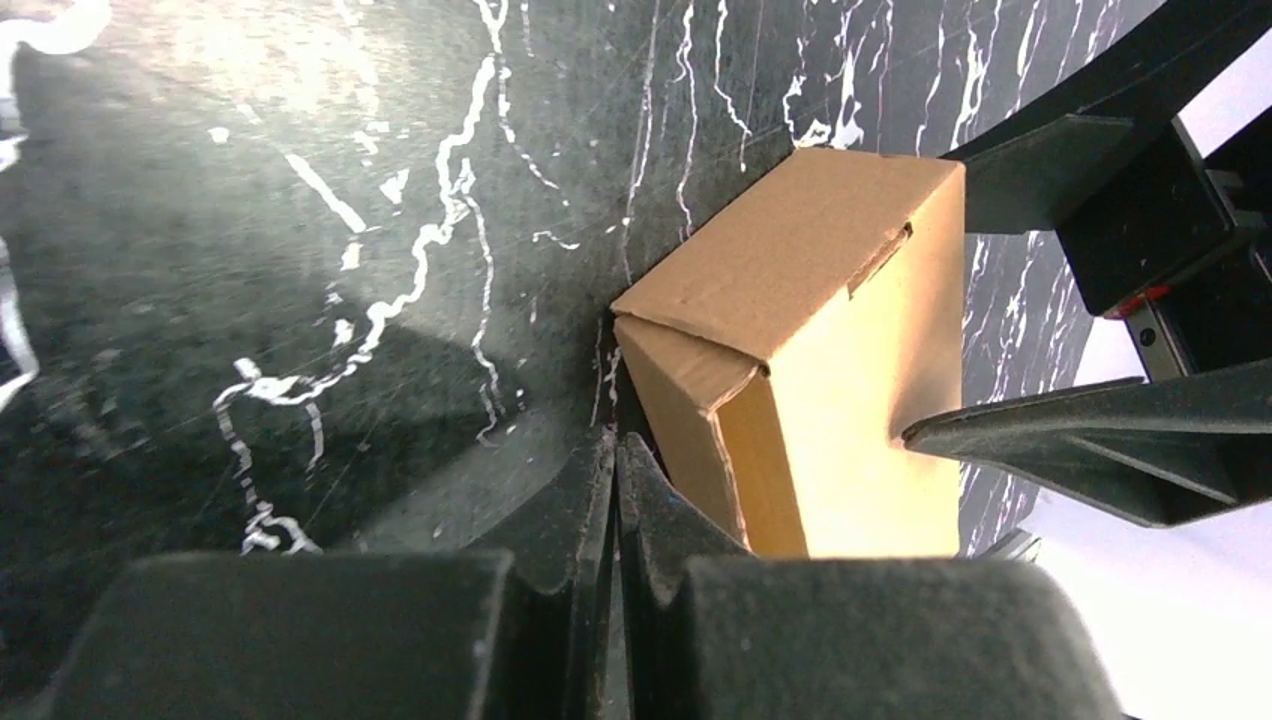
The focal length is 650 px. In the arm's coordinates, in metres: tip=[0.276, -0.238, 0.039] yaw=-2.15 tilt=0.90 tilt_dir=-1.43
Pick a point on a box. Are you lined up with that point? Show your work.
Box: at (788, 329)
Spot straight below the gripper: (550, 413)
Gap right in the picture ~ 0.027 m
Gap up in the picture ~ 0.027 m
Picture right, in the arm's axes = (cos(yaw), sin(yaw)) = (cos(-2.15), sin(-2.15)) = (-0.547, -0.837)
Picture up, in the arm's axes = (-sin(yaw), cos(yaw)) = (0.837, -0.547)
Move = gap right * picture right + gap up * picture up = 0.027 * (-0.547, -0.837) + 0.027 * (0.837, -0.547) = (0.008, -0.037) m
Goal = tip + move = (0.276, -0.238) + (0.008, -0.037) = (0.284, -0.275) m
Distance to move = sqrt(0.008**2 + (-0.037)**2) = 0.038 m
Lined up (within 0.02 m)? 0.038 >= 0.02, so no
